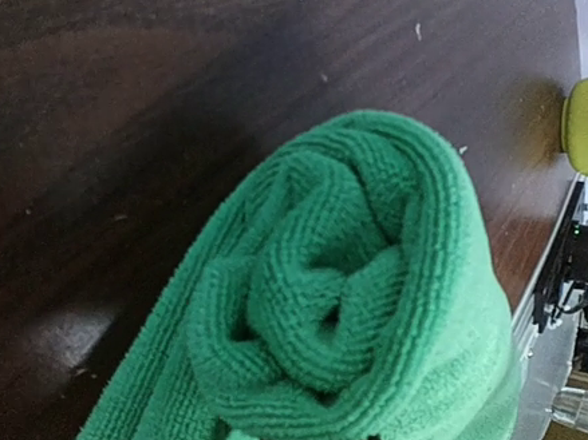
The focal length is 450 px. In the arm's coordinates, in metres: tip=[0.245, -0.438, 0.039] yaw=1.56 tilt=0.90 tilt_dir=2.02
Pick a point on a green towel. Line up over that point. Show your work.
Green towel: at (332, 314)
Spot straight below the gripper: (231, 355)
Error right in the image ≈ -0.012 m (as if seen from straight overhead; perspective puts the point's pixel right of the landing spot)
Error up in the image ≈ 0.030 m
Image right, in the arm's axes = (cos(yaw), sin(yaw)) = (cos(1.56), sin(1.56)) = (0.011, 1.000)
Image up, in the arm's axes = (-sin(yaw), cos(yaw)) = (-1.000, 0.011)
Move = error right * image right + error up * image up = -0.012 * (0.011, 1.000) + 0.030 * (-1.000, 0.011) = (-0.030, -0.012) m
Goal = tip + move = (0.245, -0.438) + (-0.030, -0.012) = (0.215, -0.450) m
Distance to move = sqrt((-0.030)^2 + (-0.012)^2) = 0.032 m
Already lined up (within 0.02 m)? 0.032 >= 0.02, so no
